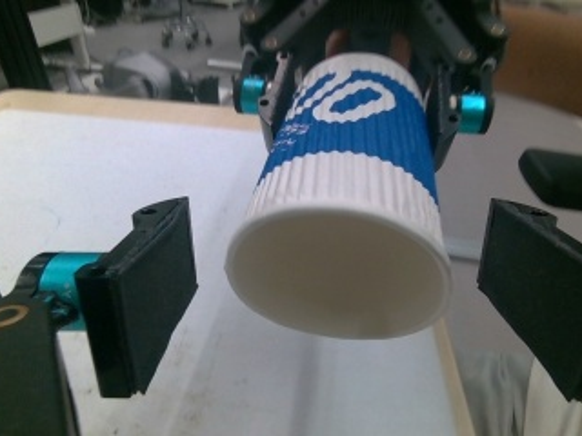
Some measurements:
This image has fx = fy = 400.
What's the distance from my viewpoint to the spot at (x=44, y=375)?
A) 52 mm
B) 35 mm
A
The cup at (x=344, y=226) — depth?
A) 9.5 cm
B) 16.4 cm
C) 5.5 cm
A
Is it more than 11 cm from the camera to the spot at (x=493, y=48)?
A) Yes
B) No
A
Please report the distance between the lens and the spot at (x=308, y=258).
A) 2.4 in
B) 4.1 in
B
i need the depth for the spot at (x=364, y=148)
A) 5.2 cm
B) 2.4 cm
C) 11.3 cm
C
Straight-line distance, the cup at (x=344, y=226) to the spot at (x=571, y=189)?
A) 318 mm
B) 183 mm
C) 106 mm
A
